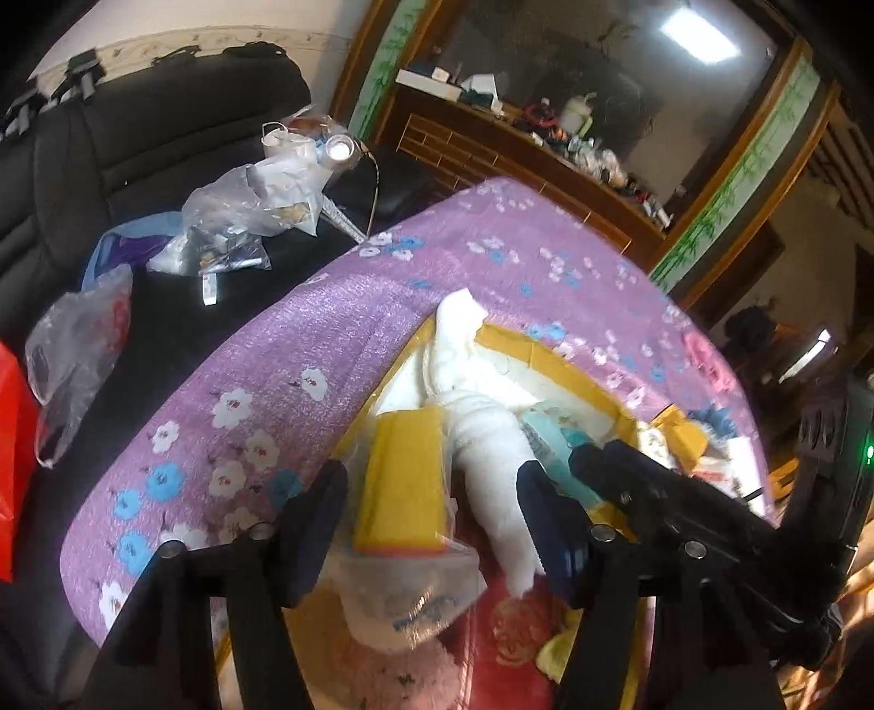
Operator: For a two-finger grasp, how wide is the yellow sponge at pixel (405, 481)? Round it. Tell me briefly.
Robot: It measures about 3 centimeters.
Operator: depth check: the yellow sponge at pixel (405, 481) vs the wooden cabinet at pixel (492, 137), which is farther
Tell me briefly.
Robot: The farther one is the wooden cabinet.
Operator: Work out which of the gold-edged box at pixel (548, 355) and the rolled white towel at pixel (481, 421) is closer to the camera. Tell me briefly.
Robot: Pretty sure it's the rolled white towel.
